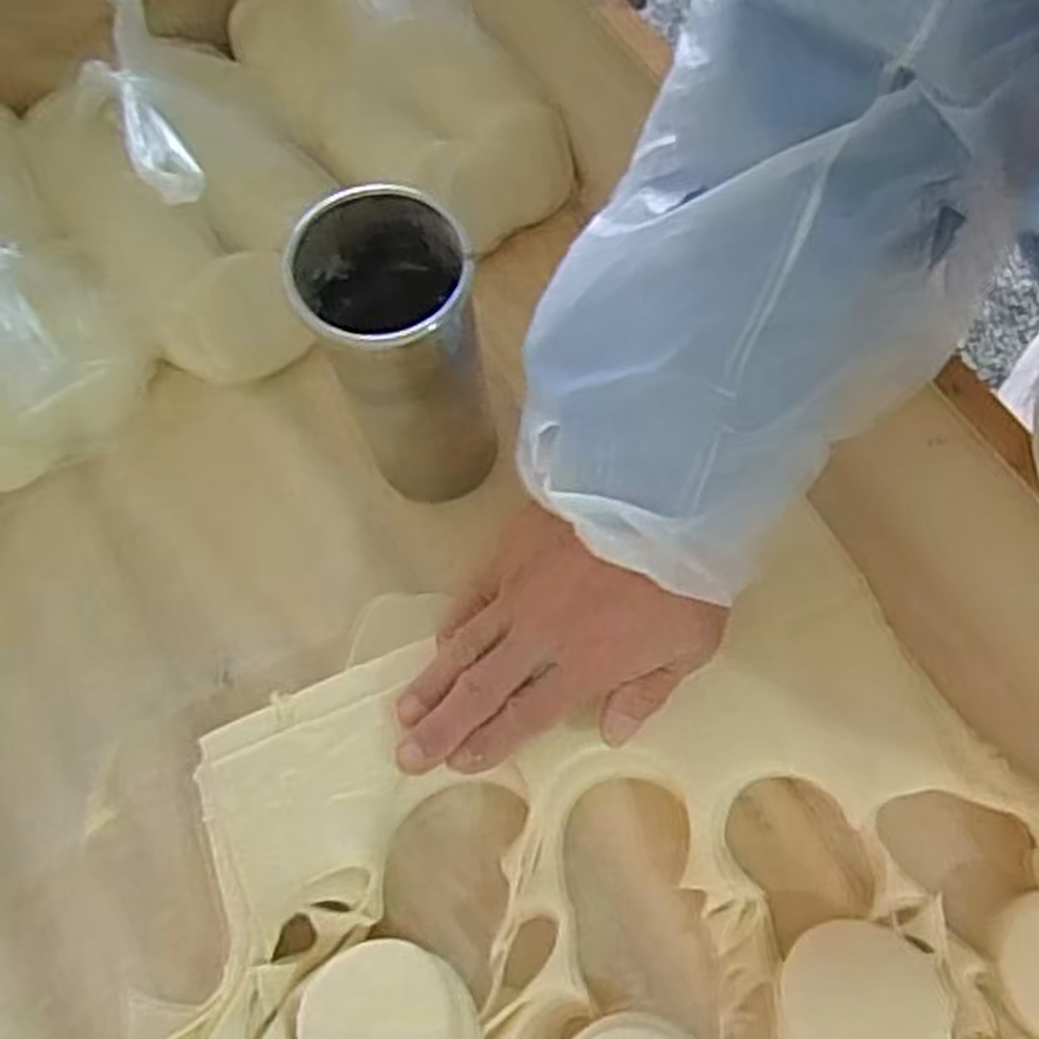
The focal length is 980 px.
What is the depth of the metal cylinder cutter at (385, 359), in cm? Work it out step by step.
Opposite edges: (331, 193), (482, 482)
True size across the line of sight: about 13.9 cm
Size in the image = sqrt((482 - 331)^2 + (482 - 193)^2) = 326 px
Depth = focal length * true size / size in the image = 980 * 13.9 / 326 = 41.8 cm
